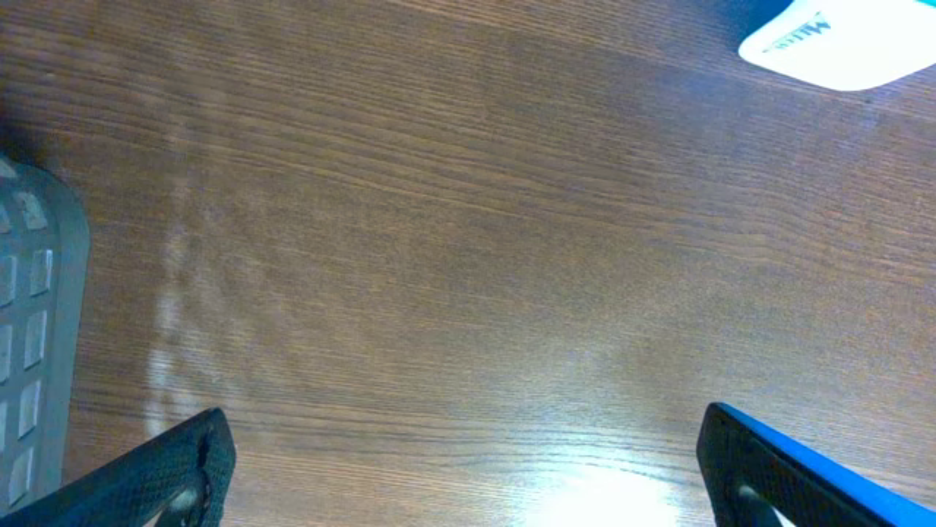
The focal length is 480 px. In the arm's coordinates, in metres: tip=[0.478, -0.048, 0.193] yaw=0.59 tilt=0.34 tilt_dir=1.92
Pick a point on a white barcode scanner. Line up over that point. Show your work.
White barcode scanner: at (846, 44)
Spot straight below the gripper: (440, 278)
Error right in the image ≈ 0.211 m
Error up in the image ≈ 0.132 m
Image right, in the arm's axes = (cos(yaw), sin(yaw)) = (cos(0.59), sin(0.59)) = (0.831, 0.556)
Image up, in the arm's axes = (-sin(yaw), cos(yaw)) = (-0.556, 0.831)
Move = error right × image right + error up × image up = 0.211 × (0.831, 0.556) + 0.132 × (-0.556, 0.831) = (0.102, 0.227) m
New position = tip + move = (0.478, -0.048) + (0.102, 0.227) = (0.580, 0.179) m
Distance to move = √(0.102² + 0.227²) = 0.249 m
Lined up to begin with (within 0.02 m)? 0.249 ≥ 0.02, so no
